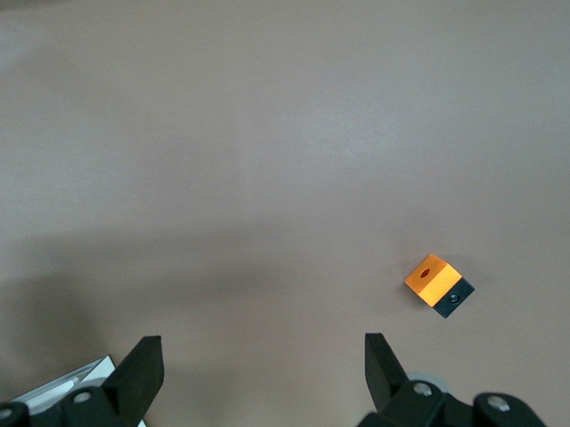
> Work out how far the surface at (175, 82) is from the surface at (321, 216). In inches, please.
13.8in
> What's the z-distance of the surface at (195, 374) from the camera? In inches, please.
26.3in
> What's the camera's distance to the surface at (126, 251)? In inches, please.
25.3in
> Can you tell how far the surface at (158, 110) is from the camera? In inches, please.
24.0in
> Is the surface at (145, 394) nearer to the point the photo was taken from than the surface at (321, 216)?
yes
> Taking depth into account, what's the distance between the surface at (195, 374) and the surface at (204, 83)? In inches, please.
21.5in
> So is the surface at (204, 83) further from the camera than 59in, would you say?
no
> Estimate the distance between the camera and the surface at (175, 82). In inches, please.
23.7in
